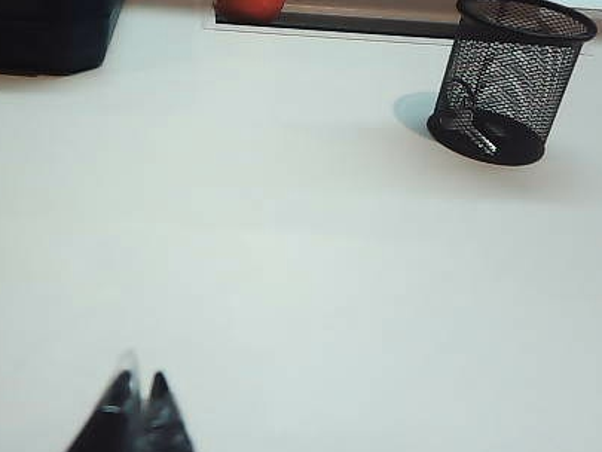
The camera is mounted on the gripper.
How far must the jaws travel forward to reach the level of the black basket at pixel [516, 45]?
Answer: Approximately 35 centimeters.
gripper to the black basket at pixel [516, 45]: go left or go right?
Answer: Right.
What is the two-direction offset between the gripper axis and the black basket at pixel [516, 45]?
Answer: Right: 21 centimeters, down: 9 centimeters.
